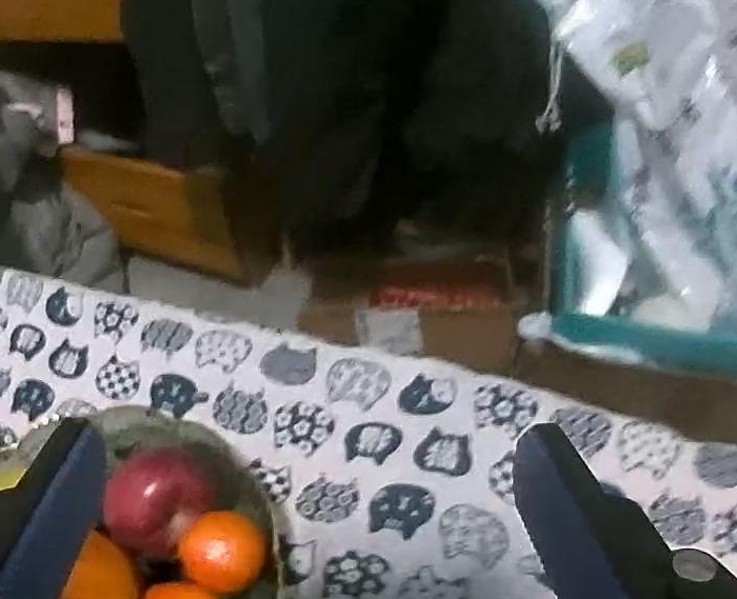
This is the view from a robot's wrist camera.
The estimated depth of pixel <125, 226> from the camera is 101 centimeters.
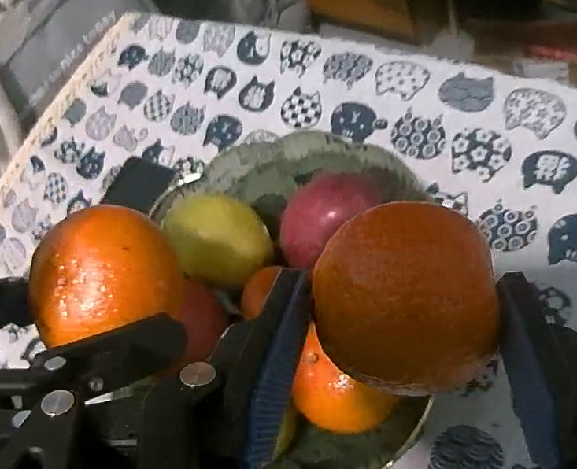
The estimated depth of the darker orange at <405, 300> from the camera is 10 centimeters.
